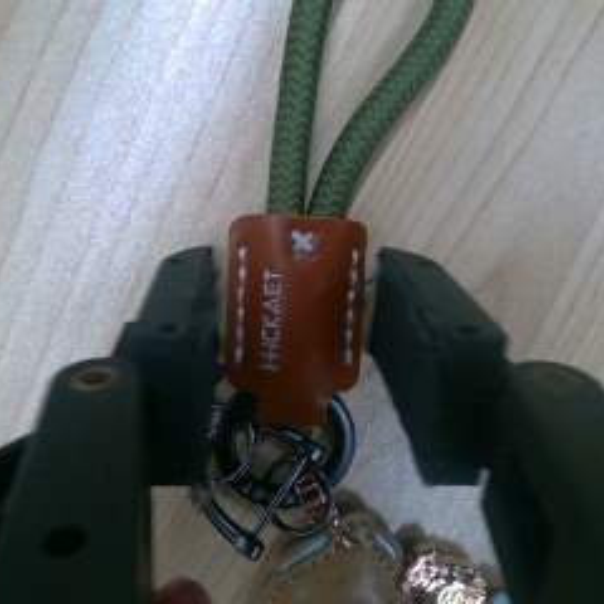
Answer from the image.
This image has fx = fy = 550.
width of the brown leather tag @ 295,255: 2.2 centimeters.
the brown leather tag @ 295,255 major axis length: 3.9 centimeters.
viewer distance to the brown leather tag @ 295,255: 9.7 centimeters.
